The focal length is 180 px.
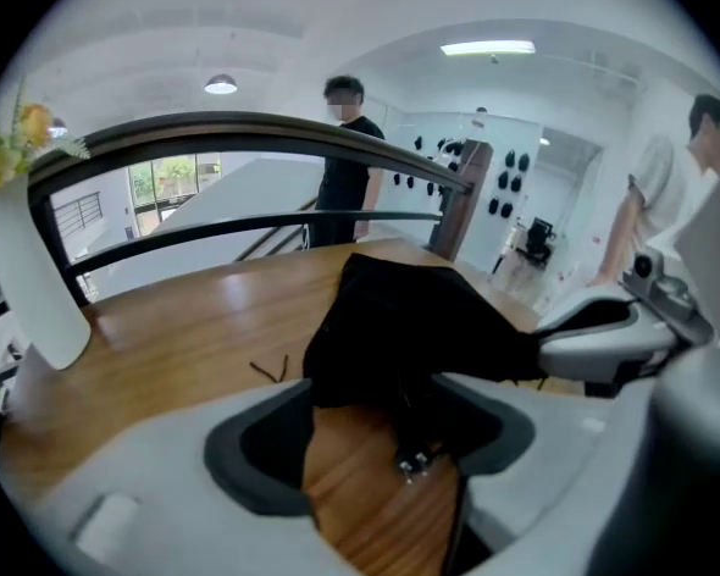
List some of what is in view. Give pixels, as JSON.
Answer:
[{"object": "metal-tipped drawstring", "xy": [410, 465]}, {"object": "bystander", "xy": [347, 166]}, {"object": "short dark cord", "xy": [258, 367]}]

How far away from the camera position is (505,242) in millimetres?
2526

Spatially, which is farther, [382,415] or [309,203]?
[309,203]

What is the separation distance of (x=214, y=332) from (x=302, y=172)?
6.613 ft

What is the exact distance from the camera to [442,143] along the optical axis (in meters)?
2.71

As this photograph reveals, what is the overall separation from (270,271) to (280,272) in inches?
0.81

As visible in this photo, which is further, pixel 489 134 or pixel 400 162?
pixel 489 134

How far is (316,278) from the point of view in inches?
13.61

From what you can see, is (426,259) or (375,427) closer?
(375,427)

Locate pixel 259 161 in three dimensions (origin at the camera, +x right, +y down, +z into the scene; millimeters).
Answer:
(-961, -1195, 1433)

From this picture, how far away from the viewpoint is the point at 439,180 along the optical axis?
738 mm

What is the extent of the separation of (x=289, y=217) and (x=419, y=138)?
3.97m

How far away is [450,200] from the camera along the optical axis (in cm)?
87.8

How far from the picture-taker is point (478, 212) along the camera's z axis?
2669mm

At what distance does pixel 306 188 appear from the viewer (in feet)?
5.94

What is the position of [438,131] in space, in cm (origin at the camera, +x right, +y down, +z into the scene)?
(144.5, -295.2, 266.4)

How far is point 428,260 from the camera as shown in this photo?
0.50m

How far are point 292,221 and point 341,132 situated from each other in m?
0.27
